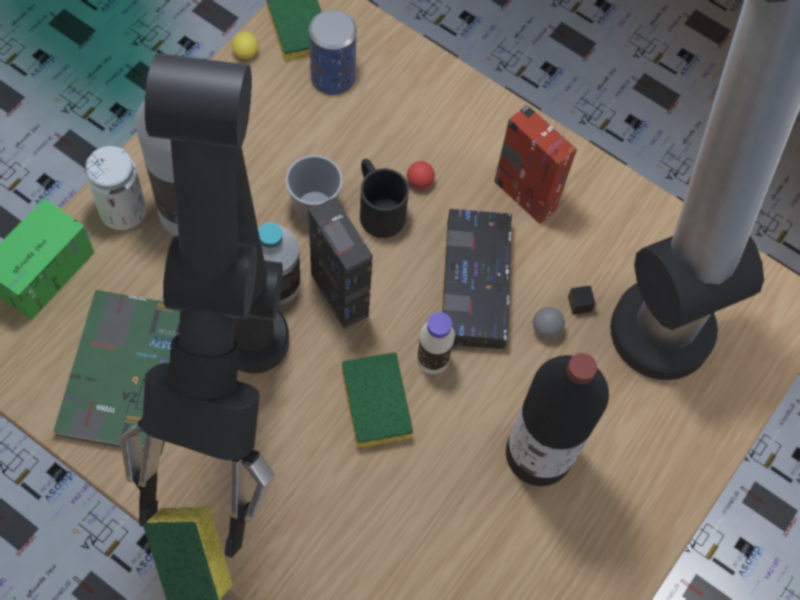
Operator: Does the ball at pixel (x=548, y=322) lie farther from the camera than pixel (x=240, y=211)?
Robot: yes
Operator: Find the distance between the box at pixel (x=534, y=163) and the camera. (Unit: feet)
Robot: 5.4
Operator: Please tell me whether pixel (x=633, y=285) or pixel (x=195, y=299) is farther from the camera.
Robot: pixel (x=633, y=285)
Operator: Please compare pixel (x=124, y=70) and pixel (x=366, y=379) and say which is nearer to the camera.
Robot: pixel (x=366, y=379)
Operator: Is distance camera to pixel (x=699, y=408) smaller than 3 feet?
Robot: no
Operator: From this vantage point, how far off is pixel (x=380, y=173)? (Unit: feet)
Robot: 5.6
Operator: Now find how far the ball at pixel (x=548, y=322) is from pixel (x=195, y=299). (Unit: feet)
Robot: 2.1
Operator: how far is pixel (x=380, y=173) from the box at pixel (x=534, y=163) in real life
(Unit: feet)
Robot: 0.7
